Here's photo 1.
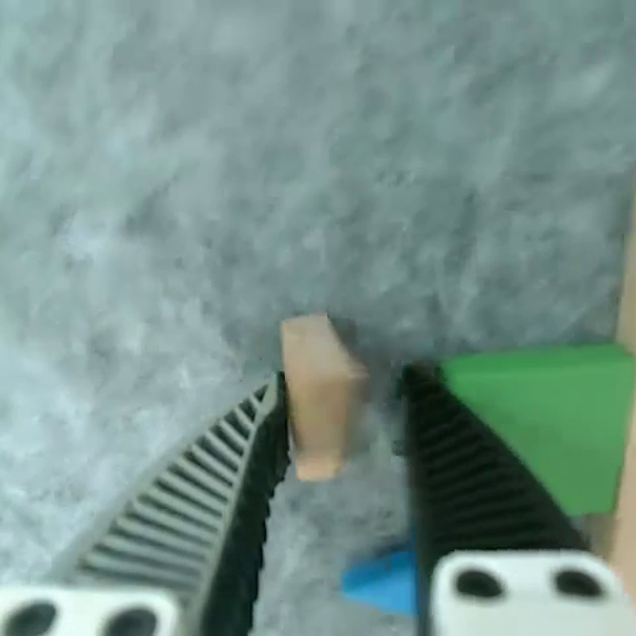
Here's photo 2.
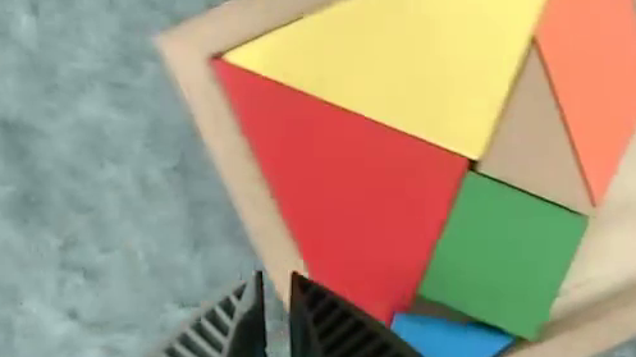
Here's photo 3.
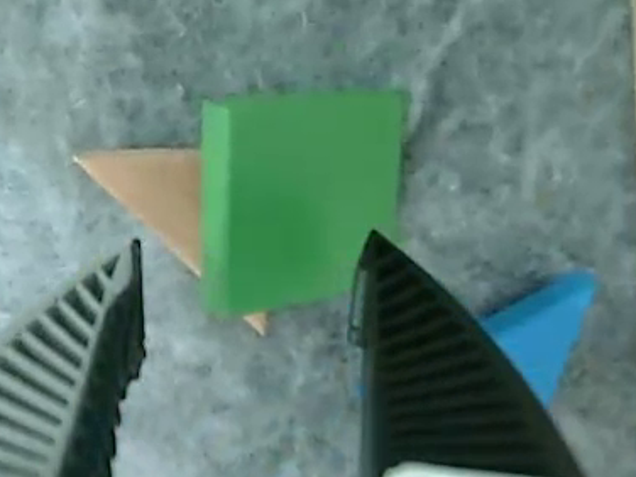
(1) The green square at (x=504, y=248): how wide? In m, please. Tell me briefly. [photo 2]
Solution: Best guess: 0.034 m.
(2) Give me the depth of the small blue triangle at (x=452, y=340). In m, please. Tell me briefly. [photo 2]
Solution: Close to 0.153 m.
